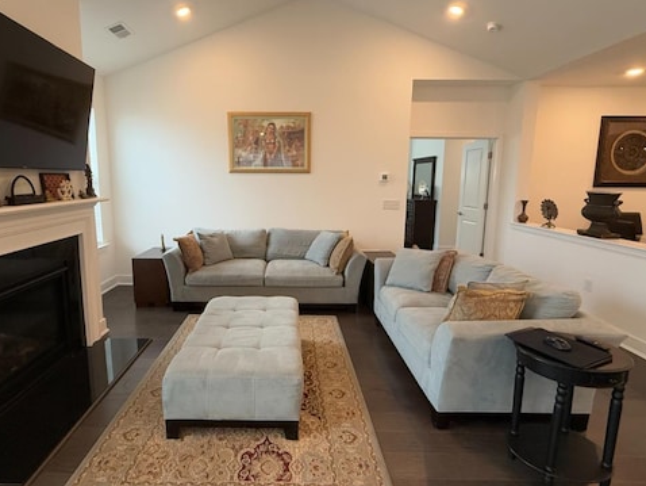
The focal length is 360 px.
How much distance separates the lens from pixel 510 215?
16.3 feet

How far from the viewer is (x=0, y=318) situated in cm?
214

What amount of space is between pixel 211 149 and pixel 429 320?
3326 mm

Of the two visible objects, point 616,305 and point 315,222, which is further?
point 315,222

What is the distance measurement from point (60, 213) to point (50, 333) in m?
0.94

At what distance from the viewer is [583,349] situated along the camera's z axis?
6.20 ft

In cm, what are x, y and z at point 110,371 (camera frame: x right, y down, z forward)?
(-160, 95, 261)

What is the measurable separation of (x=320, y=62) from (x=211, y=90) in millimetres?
1402

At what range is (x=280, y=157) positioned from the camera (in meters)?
4.58

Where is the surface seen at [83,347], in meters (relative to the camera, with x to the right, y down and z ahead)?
(-2.03, 0.87, 2.93)

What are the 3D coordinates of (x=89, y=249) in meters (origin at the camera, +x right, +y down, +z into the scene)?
(-2.02, 0.06, 2.96)

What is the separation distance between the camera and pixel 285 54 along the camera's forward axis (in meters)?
4.37

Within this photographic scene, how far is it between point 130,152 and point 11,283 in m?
2.74

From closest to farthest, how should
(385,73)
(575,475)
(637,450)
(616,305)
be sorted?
(575,475) → (637,450) → (616,305) → (385,73)

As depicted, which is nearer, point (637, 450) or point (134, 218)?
point (637, 450)

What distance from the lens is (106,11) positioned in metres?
2.97

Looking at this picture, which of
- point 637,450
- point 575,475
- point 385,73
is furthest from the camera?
point 385,73

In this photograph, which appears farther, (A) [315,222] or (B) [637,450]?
(A) [315,222]

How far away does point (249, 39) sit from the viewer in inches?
169

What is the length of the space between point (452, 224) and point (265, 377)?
21.0ft

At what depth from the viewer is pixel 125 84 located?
14.1ft

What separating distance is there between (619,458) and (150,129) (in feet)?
16.7

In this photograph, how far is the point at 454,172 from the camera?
745 cm
